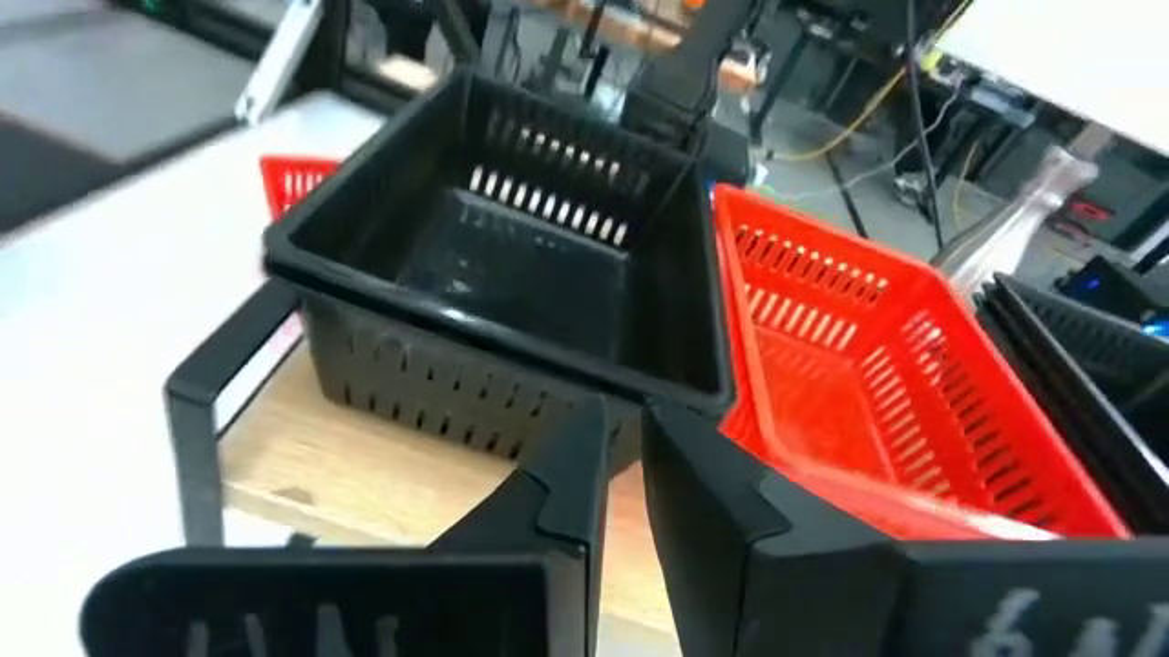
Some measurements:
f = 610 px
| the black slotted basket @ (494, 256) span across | 0.110m |
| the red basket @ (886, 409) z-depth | 0.264m |
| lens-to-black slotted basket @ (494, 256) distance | 0.255m |
